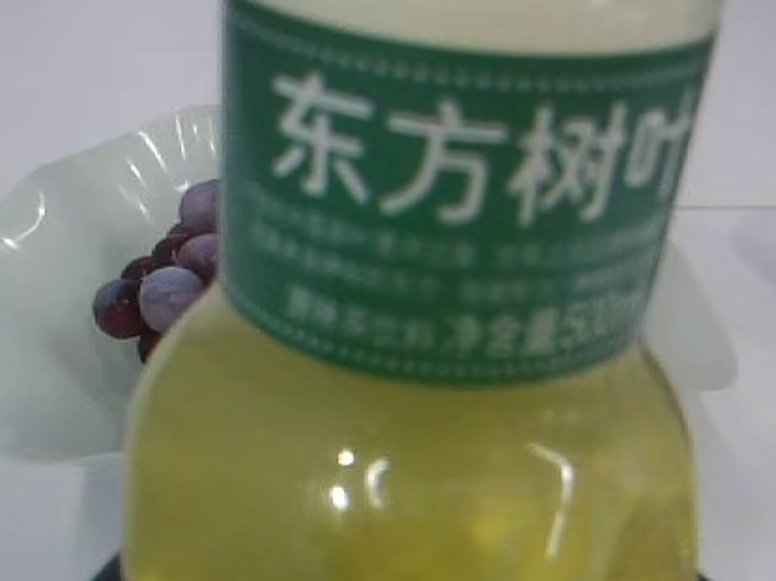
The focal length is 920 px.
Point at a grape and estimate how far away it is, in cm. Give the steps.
Position in the image: (169, 292)
Endpoints: (143, 318), (187, 270)
Size in pixels = sqrt((187 - 143)^2 + (318 - 270)^2) = 65 px
True size ≈ 1.7 cm
Distance = focal length * true size / size in pixels = 920 * 1.7 / 65 = 24.1 cm
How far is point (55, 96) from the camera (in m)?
0.467
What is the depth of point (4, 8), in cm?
55.5
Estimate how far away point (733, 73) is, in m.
0.585
